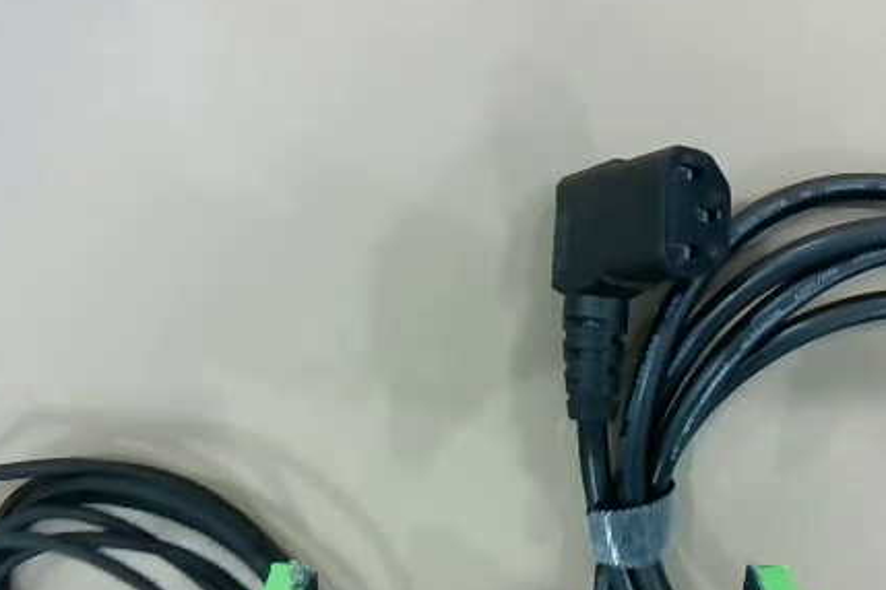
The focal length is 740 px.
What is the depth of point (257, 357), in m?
0.17
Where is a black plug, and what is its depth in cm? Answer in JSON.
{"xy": [645, 219], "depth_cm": 12.6}
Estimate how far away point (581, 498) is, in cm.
17.7
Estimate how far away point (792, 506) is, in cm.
17.6
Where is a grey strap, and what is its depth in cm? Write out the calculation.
Position in the image: (630, 537)
Edge pixels: (590, 547), (674, 524)
Size in the image = √((674 - 590)² + (547 - 524)²) = 87 px
Actual size ≈ 1.9 cm
Depth = focal length × actual size / size in the image = 740 × 1.9 / 87 = 16.2 cm
